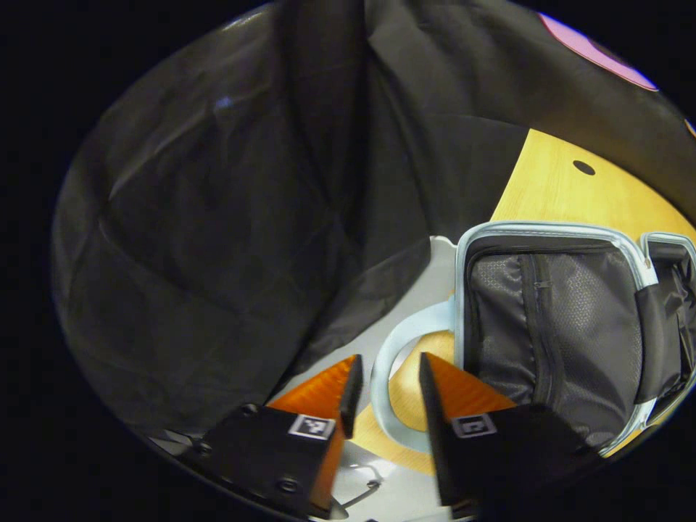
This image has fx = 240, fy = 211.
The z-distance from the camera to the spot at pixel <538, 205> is 0.257 m.
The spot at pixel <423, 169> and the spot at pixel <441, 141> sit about 0.129 m from each other.
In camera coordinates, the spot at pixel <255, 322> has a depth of 0.476 m.
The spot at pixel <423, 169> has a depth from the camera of 0.655 m.
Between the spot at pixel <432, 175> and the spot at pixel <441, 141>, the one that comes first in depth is the spot at pixel <441, 141>.
